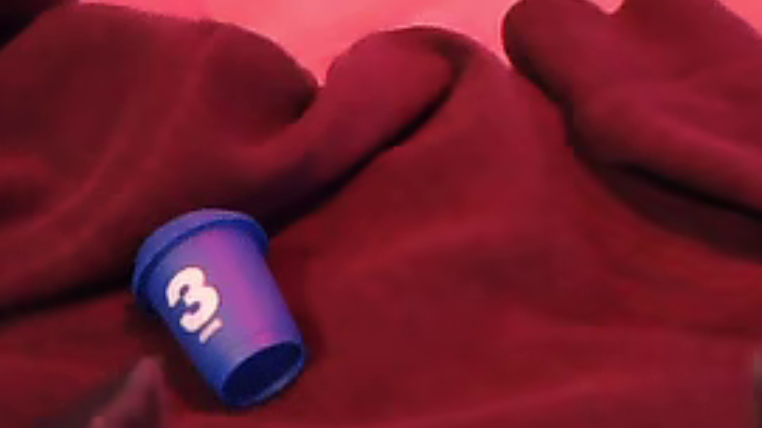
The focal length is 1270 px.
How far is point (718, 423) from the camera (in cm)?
30.7
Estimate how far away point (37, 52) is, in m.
0.36
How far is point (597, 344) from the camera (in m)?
0.33
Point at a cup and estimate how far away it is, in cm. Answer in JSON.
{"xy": [203, 277], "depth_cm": 31.1}
